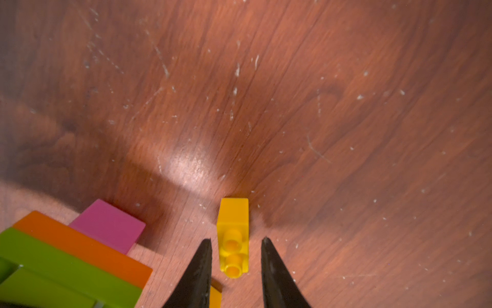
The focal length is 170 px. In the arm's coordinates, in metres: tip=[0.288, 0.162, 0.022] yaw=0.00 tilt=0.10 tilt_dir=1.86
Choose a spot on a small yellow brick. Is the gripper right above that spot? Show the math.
Small yellow brick: pixel (233, 221)
Where the gripper would land: (238, 249)
Error right in the picture ~ -0.003 m
Error up in the picture ~ 0.021 m
Picture right, in the arm's axes = (cos(yaw), sin(yaw)) = (cos(0.00), sin(0.00)) = (1.000, 0.000)
Picture up, in the arm's axes = (-sin(yaw), cos(yaw)) = (0.000, 1.000)
Move = error right * picture right + error up * picture up = -0.003 * (1.000, 0.000) + 0.021 * (0.000, 1.000) = (-0.003, 0.021) m
Goal = tip + move = (0.288, 0.162) + (-0.003, 0.021) = (0.285, 0.183) m
Distance to move = sqrt((-0.003)**2 + 0.021**2) = 0.021 m
Lined up (within 0.02 m)? 0.021 >= 0.02, so no
